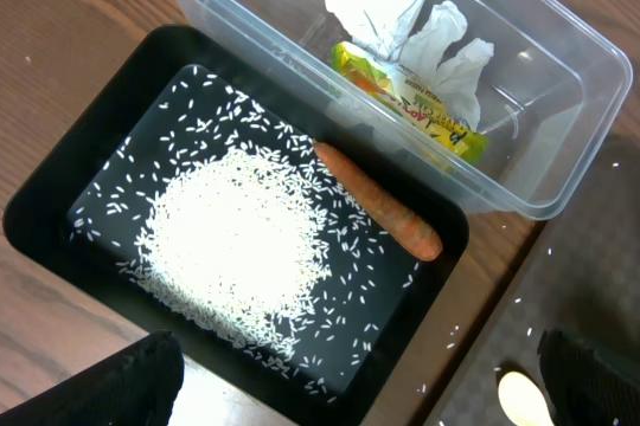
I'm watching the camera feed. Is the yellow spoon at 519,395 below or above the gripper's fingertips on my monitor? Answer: below
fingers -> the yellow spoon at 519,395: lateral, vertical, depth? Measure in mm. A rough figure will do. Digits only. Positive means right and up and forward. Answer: 130, -194, 141
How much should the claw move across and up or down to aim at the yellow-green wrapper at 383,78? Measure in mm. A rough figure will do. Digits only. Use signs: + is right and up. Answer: 18, 39
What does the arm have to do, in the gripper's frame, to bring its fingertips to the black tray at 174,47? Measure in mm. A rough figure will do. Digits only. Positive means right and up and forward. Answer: -137, 58, 240
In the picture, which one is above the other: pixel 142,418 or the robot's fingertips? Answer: the robot's fingertips
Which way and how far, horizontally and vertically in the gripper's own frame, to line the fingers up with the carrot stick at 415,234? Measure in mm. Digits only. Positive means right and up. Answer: 43, -70
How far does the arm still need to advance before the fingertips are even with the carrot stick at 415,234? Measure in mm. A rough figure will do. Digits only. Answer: 183
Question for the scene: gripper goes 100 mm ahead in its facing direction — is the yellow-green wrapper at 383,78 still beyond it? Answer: yes
